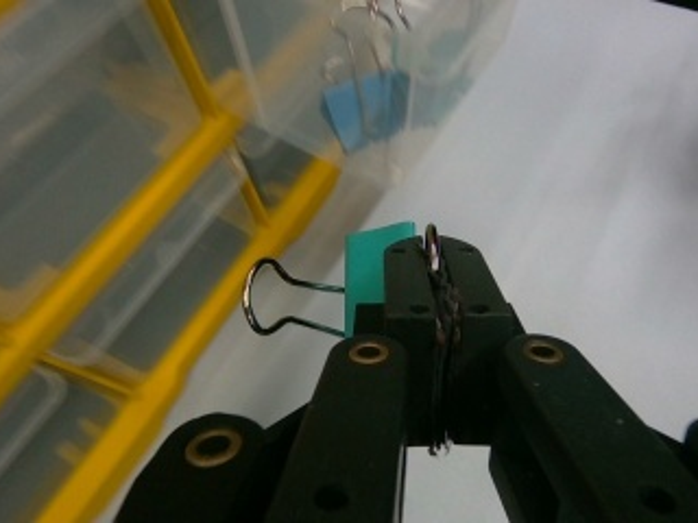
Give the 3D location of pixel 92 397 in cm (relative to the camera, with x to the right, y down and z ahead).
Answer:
(-12.1, 6.5, 23.2)

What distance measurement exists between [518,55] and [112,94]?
33.0 cm

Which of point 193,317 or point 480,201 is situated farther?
point 480,201

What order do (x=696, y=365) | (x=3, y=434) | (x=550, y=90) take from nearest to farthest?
(x=3, y=434) → (x=696, y=365) → (x=550, y=90)

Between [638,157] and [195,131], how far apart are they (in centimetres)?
30.6

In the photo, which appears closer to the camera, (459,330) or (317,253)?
(459,330)

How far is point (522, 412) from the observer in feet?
0.214

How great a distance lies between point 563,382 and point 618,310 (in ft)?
0.855

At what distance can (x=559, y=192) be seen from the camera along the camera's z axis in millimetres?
325

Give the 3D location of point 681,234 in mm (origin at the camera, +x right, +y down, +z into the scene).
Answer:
(226, -19, 304)

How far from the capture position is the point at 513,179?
1.092ft

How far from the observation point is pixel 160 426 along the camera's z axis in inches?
10.71

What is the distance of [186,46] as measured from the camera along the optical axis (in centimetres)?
18.6

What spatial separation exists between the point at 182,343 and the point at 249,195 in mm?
91

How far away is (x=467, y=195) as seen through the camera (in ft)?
1.084

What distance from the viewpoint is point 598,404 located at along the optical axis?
0.198ft

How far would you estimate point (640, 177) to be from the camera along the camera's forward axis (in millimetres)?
326
